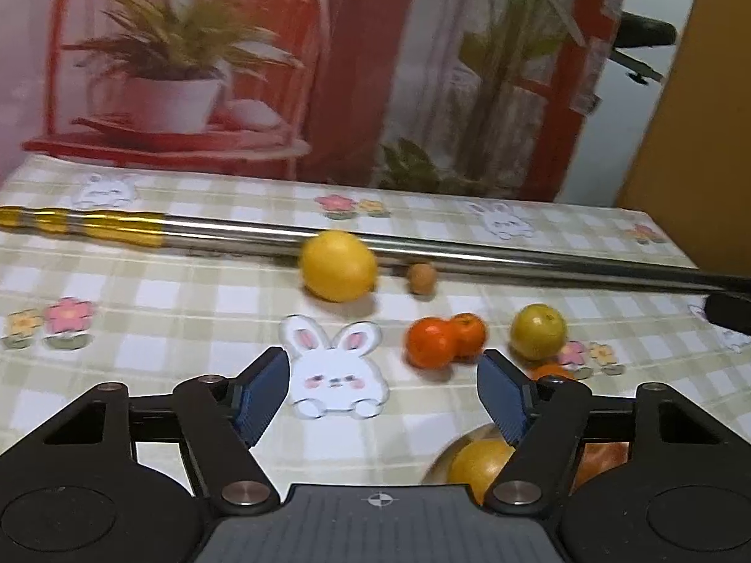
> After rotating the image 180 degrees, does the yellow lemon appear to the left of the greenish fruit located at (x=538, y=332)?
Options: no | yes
no
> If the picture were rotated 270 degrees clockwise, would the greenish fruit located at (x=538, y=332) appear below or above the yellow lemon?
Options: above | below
above
